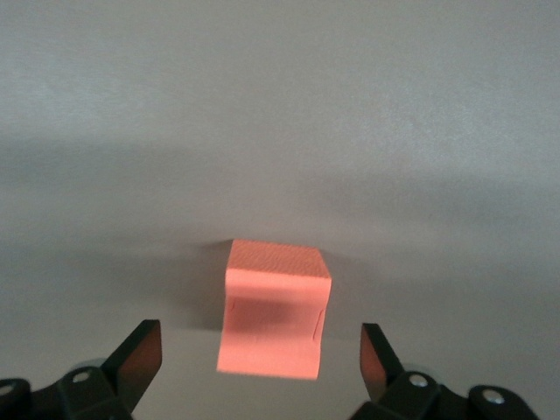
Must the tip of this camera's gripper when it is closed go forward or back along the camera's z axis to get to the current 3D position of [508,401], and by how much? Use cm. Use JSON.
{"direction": "back", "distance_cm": 7.0}

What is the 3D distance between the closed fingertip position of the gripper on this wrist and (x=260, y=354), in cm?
2.4

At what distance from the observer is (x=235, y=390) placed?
25.7cm

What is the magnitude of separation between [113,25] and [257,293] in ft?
0.595

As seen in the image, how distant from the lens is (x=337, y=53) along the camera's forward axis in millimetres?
213

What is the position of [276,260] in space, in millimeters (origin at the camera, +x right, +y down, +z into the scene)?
(-3, 27, 200)

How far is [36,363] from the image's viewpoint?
0.805 ft

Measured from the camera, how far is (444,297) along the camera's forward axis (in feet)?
0.821

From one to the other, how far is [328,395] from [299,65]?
0.242 metres

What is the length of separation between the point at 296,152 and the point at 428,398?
0.530 ft

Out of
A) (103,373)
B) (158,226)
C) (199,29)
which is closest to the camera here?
(103,373)

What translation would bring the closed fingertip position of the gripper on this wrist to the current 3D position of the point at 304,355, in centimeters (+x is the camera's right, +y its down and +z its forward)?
(2.2, 1.5, 2.0)

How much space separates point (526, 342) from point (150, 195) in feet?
0.988

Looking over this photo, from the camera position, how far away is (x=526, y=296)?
253 mm

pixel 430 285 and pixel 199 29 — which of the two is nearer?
pixel 199 29

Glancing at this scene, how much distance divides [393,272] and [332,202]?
6.9 centimetres

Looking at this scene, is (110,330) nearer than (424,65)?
No

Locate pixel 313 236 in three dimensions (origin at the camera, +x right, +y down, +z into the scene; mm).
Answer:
(21, 16, 236)

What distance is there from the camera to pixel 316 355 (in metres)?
0.184

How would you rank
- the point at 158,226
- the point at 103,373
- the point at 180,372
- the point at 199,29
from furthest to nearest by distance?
the point at 180,372
the point at 158,226
the point at 199,29
the point at 103,373

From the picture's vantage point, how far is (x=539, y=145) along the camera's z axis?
0.231 metres

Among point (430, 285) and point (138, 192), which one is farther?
point (430, 285)

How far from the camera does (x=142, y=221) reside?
8.99 inches

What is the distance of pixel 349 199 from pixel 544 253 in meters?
0.153

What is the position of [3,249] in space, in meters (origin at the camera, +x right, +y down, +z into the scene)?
(-0.189, 0.024, 0.228)

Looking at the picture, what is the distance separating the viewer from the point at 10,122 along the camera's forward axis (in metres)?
0.212

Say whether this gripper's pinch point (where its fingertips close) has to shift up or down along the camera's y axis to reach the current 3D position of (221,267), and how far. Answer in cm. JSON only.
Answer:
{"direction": "up", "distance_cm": 2.5}
